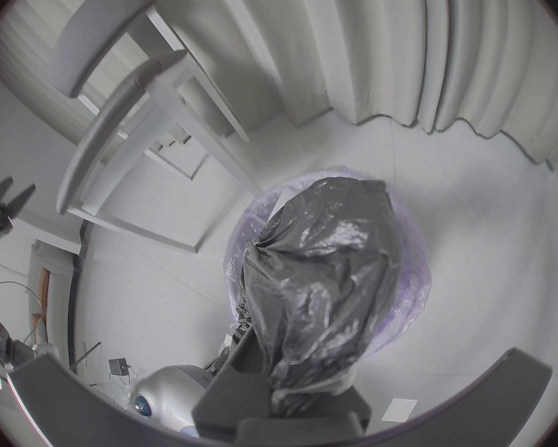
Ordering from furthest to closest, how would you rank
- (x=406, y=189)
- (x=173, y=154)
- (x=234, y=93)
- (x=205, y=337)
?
(x=173, y=154)
(x=234, y=93)
(x=205, y=337)
(x=406, y=189)

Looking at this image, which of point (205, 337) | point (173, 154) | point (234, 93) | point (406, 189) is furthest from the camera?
point (173, 154)

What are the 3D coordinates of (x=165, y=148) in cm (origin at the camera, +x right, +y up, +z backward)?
(-85.1, 56.1, -105.0)

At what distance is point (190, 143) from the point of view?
888 mm

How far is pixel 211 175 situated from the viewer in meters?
0.679

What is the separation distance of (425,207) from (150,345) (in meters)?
1.064

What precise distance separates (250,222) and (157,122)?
0.194 metres

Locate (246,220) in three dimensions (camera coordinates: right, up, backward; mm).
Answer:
(-44, 5, -224)

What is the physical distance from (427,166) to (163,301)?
989 millimetres

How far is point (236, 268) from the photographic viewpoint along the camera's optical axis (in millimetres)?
215

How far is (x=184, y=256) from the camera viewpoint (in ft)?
1.877

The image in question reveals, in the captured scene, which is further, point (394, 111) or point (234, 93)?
point (234, 93)

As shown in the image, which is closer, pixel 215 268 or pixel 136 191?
pixel 215 268

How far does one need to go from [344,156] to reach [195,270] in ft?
1.963

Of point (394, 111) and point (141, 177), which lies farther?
point (141, 177)

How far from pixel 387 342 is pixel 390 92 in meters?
0.575

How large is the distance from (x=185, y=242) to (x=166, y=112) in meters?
0.518

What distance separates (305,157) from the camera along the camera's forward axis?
51.5cm

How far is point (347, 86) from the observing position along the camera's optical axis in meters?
0.368

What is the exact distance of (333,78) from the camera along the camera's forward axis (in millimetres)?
393

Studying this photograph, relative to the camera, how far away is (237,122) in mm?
577

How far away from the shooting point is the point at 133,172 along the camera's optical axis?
119.6 centimetres

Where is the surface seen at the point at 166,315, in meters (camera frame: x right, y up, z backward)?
(-0.425, -0.350, -0.520)
